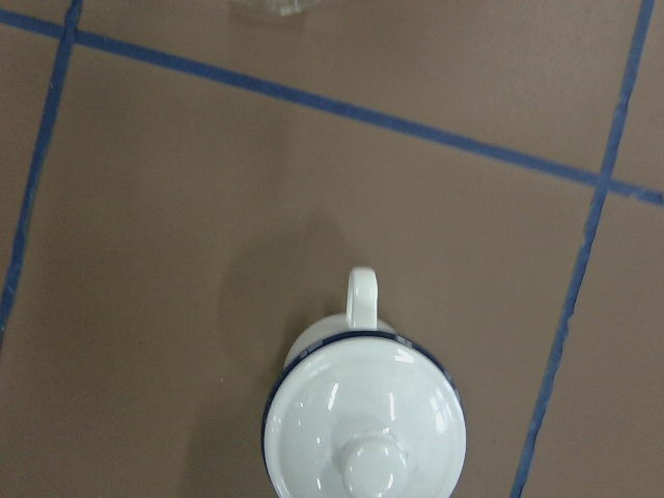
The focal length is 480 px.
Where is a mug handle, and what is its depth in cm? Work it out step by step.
Pixel: (363, 284)
Endpoints: (348, 298), (377, 298)
Apparent size = 377 − 348 = 29 px
True size ≈ 1.7 cm
Depth = focal length × true size ÷ apparent size = 480 × 1.7 ÷ 29 = 28.1 cm
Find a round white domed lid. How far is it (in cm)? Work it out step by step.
Pixel: (363, 422)
Endpoints: (265, 414), (462, 414)
Apparent size = 462 − 265 = 197 px
True size ≈ 10.0 cm
Depth = focal length × true size ÷ apparent size = 480 × 10.0 ÷ 197 = 24.4 cm
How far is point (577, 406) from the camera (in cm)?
36.4
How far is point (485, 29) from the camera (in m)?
0.348
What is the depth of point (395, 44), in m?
0.346
